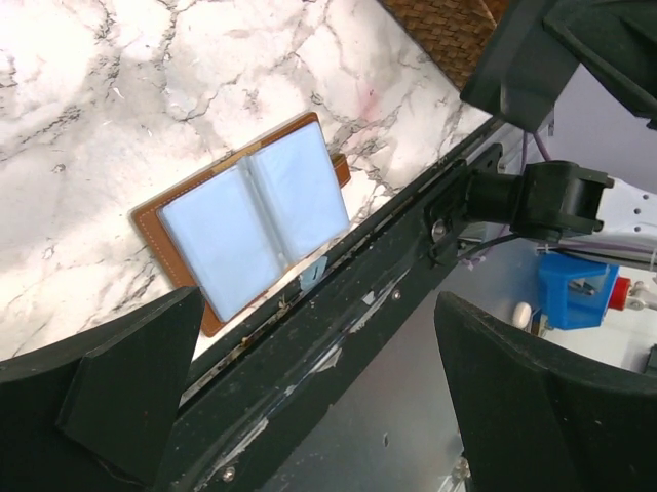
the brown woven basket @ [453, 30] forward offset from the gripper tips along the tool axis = 29.9 centimetres
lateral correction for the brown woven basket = 11.6 centimetres right
